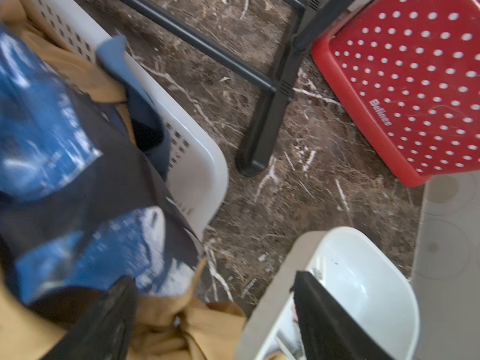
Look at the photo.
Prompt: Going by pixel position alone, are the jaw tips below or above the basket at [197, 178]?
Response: below

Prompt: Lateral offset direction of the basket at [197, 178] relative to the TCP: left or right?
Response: left

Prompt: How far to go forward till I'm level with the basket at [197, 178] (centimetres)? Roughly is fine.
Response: 12

